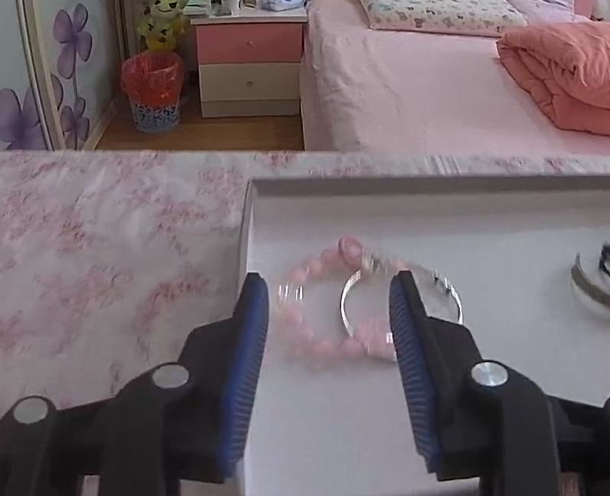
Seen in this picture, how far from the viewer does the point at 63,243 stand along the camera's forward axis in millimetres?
301

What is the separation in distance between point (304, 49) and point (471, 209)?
64.87 inches

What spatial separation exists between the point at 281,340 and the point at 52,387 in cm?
12.7

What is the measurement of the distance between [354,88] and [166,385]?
1.240m

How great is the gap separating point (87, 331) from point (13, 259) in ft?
0.308

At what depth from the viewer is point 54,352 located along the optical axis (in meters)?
0.235

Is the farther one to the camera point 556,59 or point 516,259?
point 556,59

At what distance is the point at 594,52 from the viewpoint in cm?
99.7

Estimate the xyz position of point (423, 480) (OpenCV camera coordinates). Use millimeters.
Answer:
(52, 108, 193)

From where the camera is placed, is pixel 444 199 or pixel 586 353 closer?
pixel 586 353

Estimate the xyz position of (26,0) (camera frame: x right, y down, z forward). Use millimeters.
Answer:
(-864, -704, 1106)

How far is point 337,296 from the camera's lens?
273 mm

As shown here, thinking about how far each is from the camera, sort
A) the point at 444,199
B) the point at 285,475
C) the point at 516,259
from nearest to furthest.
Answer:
the point at 285,475
the point at 516,259
the point at 444,199

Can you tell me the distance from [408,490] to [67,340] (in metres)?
0.193

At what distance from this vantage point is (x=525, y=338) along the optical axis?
24.9 centimetres

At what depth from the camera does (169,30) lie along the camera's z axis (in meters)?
1.811

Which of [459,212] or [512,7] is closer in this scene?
[459,212]

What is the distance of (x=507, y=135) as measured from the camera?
1066 mm

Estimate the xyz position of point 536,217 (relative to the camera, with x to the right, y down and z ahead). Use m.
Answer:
(0.173, -0.018, 0.325)

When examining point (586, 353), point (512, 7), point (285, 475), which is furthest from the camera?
point (512, 7)

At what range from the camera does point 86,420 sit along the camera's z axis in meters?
0.076

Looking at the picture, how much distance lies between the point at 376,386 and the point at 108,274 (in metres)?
0.174

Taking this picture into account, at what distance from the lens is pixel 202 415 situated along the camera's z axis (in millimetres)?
78
